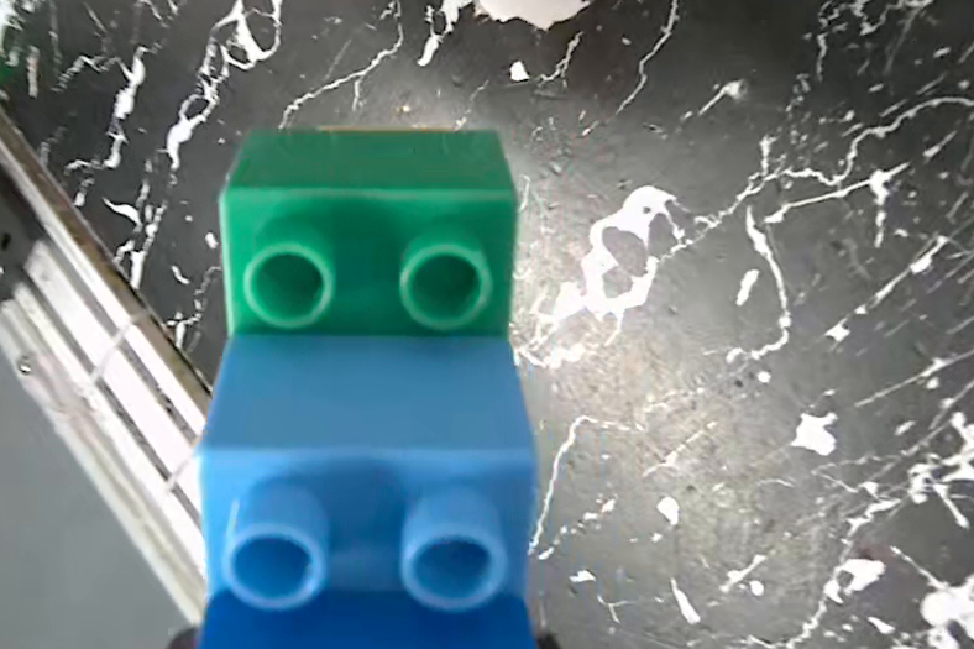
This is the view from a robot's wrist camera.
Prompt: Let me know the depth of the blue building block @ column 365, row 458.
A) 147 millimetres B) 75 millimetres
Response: B

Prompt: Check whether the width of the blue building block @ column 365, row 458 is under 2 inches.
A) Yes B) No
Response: A

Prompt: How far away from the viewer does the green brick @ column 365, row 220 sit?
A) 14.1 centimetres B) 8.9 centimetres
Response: B

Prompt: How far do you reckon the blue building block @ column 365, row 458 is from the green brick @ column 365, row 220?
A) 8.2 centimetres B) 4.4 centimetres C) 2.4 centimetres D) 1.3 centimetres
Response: C

